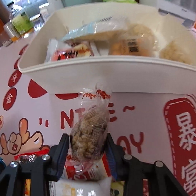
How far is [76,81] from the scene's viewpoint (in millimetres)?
153

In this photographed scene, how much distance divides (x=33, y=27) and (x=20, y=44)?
10.3 cm

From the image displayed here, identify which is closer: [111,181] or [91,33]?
[111,181]

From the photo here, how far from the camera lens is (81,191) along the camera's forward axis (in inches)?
3.68

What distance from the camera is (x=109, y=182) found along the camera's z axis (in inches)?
4.16

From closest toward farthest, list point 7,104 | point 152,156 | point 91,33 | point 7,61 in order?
1. point 152,156
2. point 91,33
3. point 7,104
4. point 7,61

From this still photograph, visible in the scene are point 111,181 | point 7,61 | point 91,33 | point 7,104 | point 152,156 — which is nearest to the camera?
point 111,181

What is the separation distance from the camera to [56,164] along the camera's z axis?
0.060 meters

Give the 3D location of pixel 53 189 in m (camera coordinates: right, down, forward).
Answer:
(-0.053, 0.114, 0.093)

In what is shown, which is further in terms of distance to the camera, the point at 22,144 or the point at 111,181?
the point at 22,144

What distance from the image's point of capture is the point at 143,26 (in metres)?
0.242

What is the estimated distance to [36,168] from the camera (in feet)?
0.172

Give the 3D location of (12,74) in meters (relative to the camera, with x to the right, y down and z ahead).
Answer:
(-0.251, -0.079, 0.249)

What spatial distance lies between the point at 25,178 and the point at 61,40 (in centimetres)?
21.4

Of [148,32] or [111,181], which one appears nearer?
[111,181]

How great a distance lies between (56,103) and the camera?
0.625 feet

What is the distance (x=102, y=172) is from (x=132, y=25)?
328mm

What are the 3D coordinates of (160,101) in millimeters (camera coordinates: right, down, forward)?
(114, 4, 175)

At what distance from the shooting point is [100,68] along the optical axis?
0.124m

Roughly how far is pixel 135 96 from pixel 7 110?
28.1 centimetres

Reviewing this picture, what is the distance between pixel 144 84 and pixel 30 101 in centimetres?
21.8

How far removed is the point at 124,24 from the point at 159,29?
19.3cm

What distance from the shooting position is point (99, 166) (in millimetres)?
127
